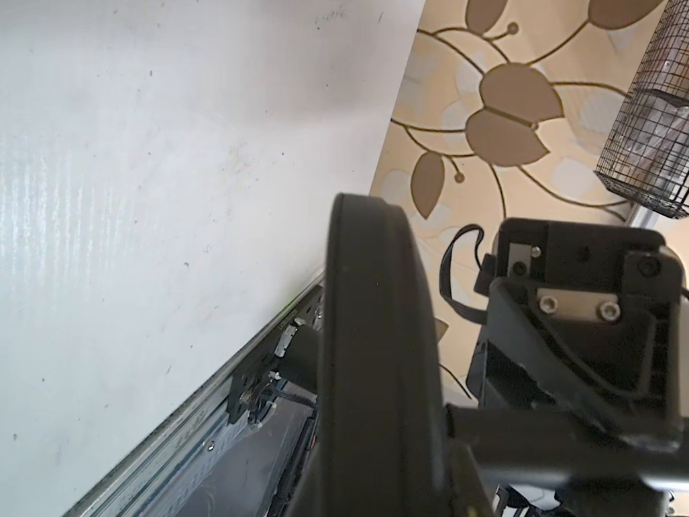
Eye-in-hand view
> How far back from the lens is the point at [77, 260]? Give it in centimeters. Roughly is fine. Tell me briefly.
Looking through the camera, the point at [77, 260] is about 23cm away.
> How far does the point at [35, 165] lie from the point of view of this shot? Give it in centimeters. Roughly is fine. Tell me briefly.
The point at [35, 165] lies at roughly 18cm from the camera.
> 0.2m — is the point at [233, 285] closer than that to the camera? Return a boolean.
false
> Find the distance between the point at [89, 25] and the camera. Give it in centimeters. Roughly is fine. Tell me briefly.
Measured from the camera, the point at [89, 25] is 18cm away.
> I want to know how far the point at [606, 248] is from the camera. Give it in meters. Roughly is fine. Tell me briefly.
The point at [606, 248] appears at a camera distance of 0.18m.
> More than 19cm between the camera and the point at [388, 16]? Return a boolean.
true
